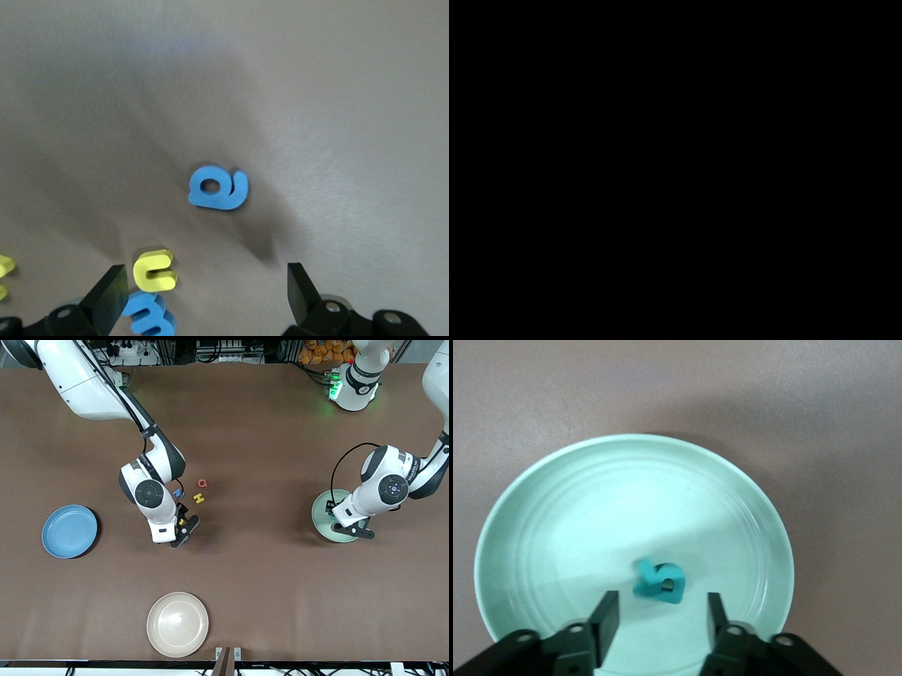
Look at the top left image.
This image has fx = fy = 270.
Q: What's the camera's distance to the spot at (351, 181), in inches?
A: ~6.3 inches
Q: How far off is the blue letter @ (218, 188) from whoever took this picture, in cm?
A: ~16.0 centimeters
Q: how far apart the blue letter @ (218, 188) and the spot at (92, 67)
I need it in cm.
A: ~10.0 centimeters
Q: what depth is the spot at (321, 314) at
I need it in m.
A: ~0.100 meters
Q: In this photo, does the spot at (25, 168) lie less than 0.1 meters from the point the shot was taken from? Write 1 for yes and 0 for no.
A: 0
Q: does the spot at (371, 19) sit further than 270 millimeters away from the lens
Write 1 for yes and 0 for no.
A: 0
